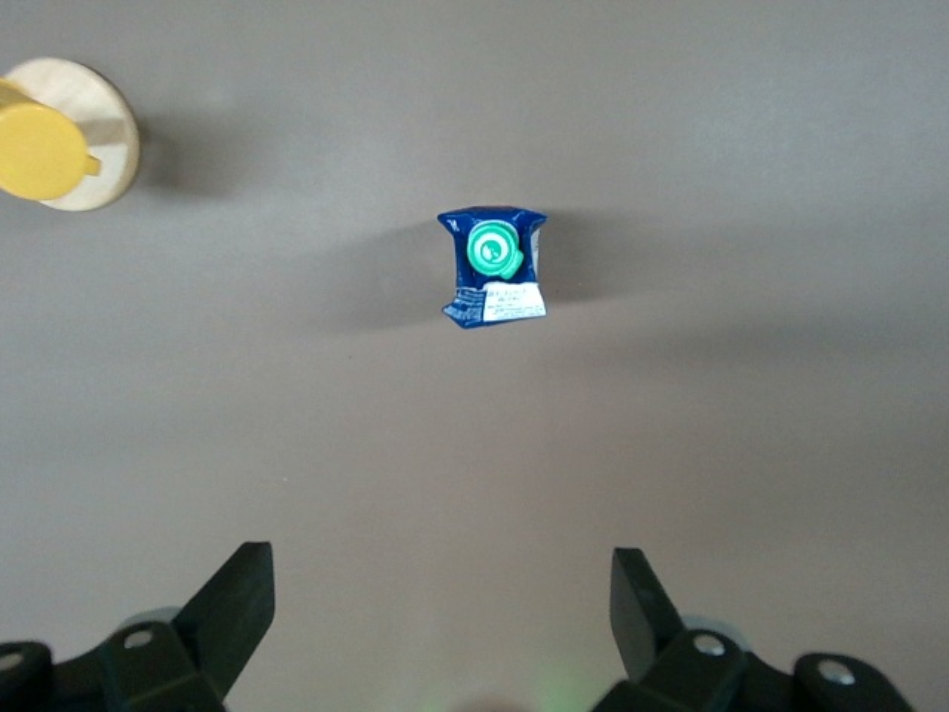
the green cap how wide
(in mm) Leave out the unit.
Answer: 31
